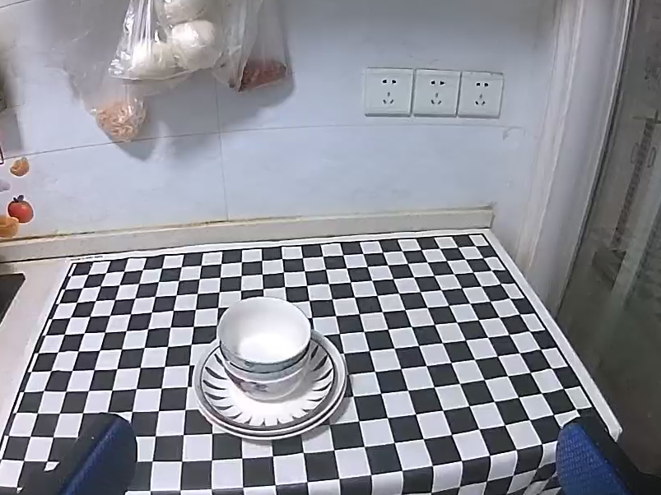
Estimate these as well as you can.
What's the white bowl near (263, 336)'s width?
approximately 10.3 cm
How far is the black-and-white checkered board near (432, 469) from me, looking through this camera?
approximately 53.8 cm
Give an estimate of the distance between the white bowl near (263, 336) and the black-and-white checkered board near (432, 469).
approximately 24.5 cm
